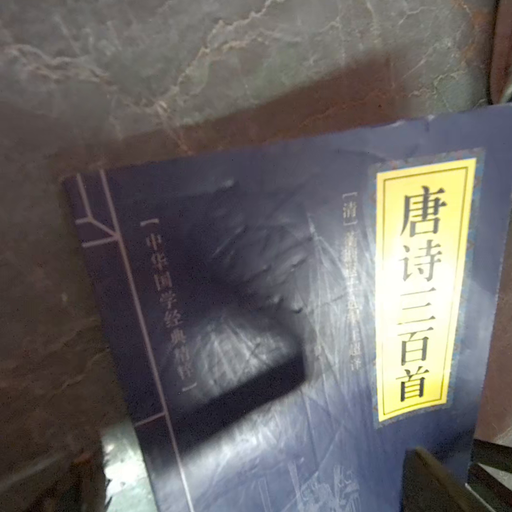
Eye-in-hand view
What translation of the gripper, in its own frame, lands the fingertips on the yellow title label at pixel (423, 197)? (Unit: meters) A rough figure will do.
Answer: Right 0.05 meters, up 0.06 meters, forward 0.04 meters.
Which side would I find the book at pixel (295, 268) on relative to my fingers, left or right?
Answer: Right.
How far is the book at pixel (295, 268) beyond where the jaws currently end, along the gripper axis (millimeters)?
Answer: ~30 millimeters.
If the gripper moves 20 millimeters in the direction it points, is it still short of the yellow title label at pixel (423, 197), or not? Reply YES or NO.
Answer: YES.
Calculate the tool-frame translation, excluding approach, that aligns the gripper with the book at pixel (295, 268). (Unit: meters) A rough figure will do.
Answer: Right 0.01 meters, up 0.04 meters.
